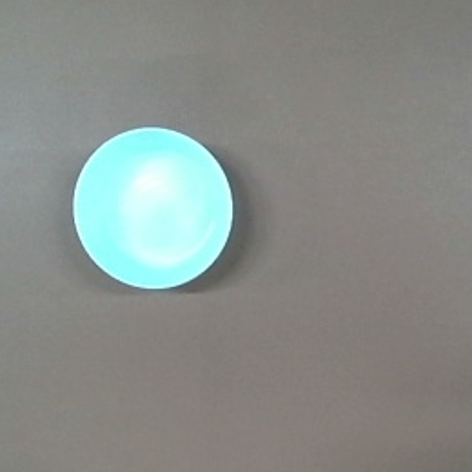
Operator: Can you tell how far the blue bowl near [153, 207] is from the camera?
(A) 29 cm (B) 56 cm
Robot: (B)
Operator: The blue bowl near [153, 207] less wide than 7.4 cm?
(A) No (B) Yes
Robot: (A)
